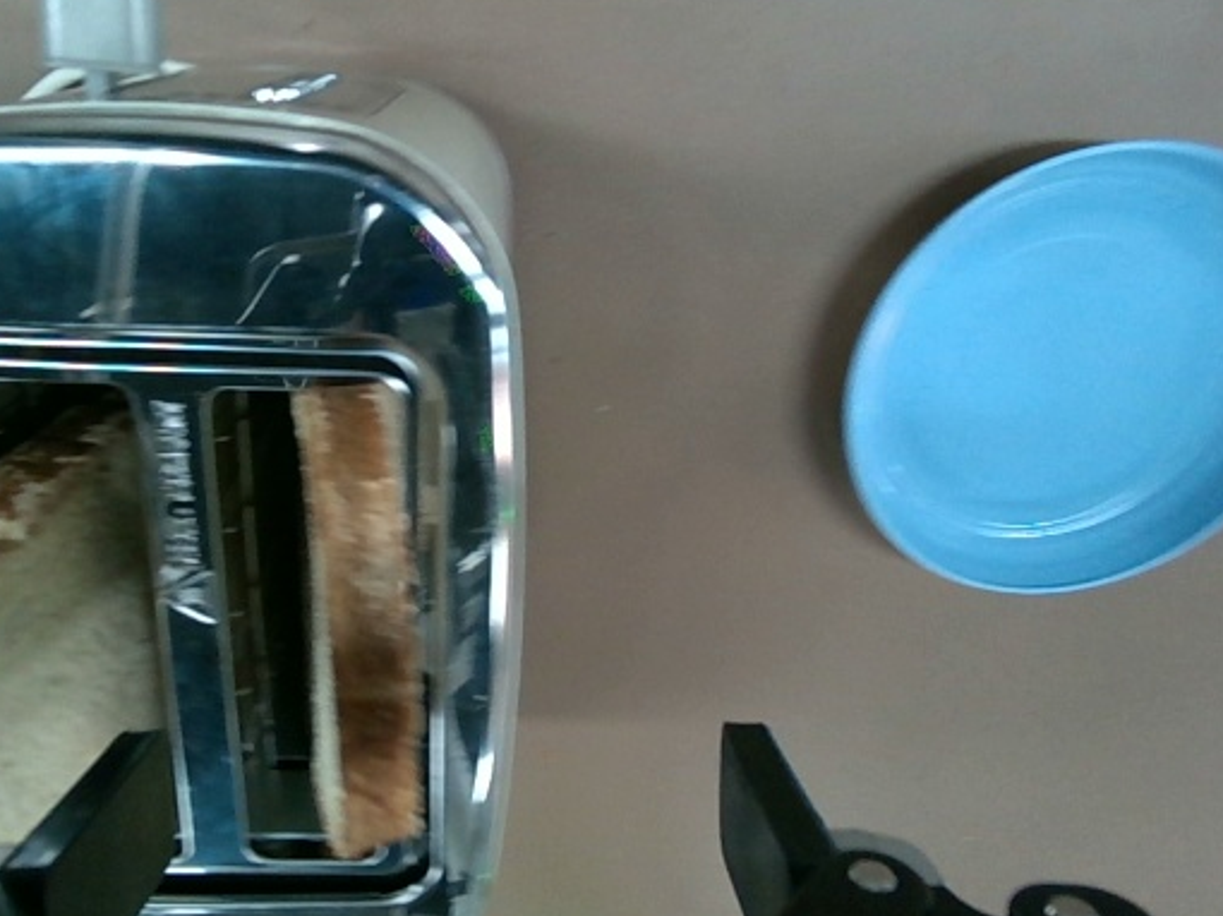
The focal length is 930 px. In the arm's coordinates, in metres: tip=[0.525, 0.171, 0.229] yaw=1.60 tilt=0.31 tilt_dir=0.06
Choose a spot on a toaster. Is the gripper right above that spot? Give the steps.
Toaster: pixel (202, 243)
Going straight down, the gripper lands at: (463, 561)
Gap right in the image ≈ -0.049 m
Gap up in the image ≈ 0.078 m
Image right, in the arm's axes = (cos(yaw), sin(yaw)) = (cos(1.60), sin(1.60)) = (-0.029, 1.000)
Image up, in the arm's axes = (-sin(yaw), cos(yaw)) = (-1.000, -0.029)
Move = gap right * image right + gap up * image up = -0.049 * (-0.029, 1.000) + 0.078 * (-1.000, -0.029) = (-0.077, -0.051) m
New position = tip + move = (0.525, 0.171) + (-0.077, -0.051) = (0.448, 0.120) m
Length of the move = sqrt((-0.077)^2 + (-0.051)^2) = 0.092 m
Lined up (within 0.02 m)? 0.092 >= 0.02, so no
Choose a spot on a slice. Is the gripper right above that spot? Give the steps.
Slice: pixel (368, 691)
Going straight down, the gripper lands at: (463, 561)
Gap right in the image ≈ -0.019 m
Gap up in the image ≈ -0.013 m
Image right, in the arm's axes = (cos(yaw), sin(yaw)) = (cos(1.60), sin(1.60)) = (-0.029, 1.000)
Image up, in the arm's axes = (-sin(yaw), cos(yaw)) = (-1.000, -0.029)
Move = gap right * image right + gap up * image up = -0.019 * (-0.029, 1.000) + (-0.013) * (-1.000, -0.029) = (0.014, -0.019) m
New position = tip + move = (0.525, 0.171) + (0.014, -0.019) = (0.539, 0.152) m
Length of the move = sqrt(0.014^2 + (-0.019)^2) = 0.024 m
Lined up (within 0.02 m)? 0.024 >= 0.02, so no
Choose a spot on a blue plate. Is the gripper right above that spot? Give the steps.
Blue plate: pixel (1061, 384)
Going straight down, the gripper lands at: (463, 561)
Gap right in the image ≈ 0.249 m
Gap up in the image ≈ -0.033 m (as if seen from straight overhead; perspective puts the point's pixel above the landing spot)
Image right, in the arm's axes = (cos(yaw), sin(yaw)) = (cos(1.60), sin(1.60)) = (-0.029, 1.000)
Image up, in the arm's axes = (-sin(yaw), cos(yaw)) = (-1.000, -0.029)
Move = gap right * image right + gap up * image up = 0.249 * (-0.029, 1.000) + (-0.033) * (-1.000, -0.029) = (0.026, 0.250) m
New position = tip + move = (0.525, 0.171) + (0.026, 0.250) = (0.551, 0.421) m
Length of the move = sqrt(0.026^2 + 0.250^2) = 0.251 m
Lined up (within 0.02 m)? 0.251 >= 0.02, so no
